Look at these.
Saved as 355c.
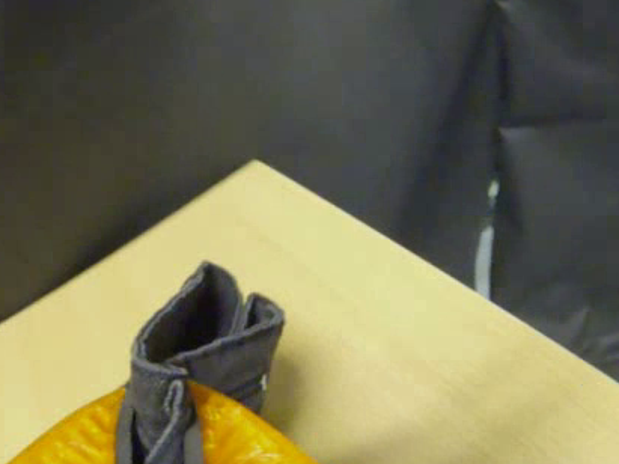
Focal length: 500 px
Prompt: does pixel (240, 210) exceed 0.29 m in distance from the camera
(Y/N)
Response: Y

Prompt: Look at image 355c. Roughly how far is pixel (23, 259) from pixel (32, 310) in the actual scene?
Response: 0.06 m

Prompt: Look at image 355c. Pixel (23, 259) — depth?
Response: 0.40 m

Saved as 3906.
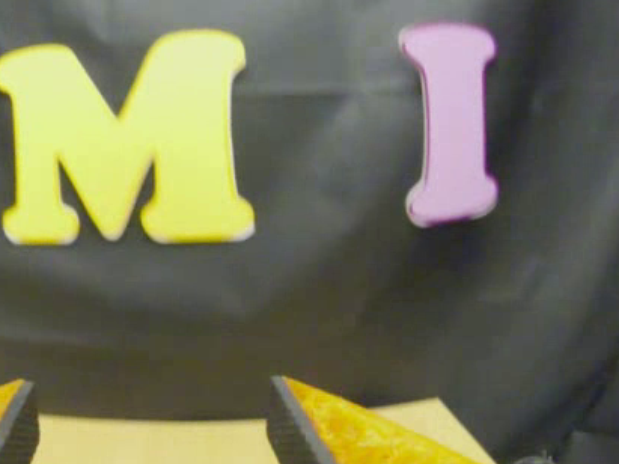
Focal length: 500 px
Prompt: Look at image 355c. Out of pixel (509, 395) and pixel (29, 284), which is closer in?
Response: pixel (509, 395)

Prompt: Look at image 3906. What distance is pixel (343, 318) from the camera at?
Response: 0.69 m

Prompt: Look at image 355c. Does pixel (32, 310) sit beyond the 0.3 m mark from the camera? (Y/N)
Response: Y

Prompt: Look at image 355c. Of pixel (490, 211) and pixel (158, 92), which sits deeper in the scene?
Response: pixel (490, 211)

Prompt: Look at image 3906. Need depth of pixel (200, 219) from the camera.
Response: 0.61 m

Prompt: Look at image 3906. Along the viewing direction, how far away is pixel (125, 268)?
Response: 0.61 m

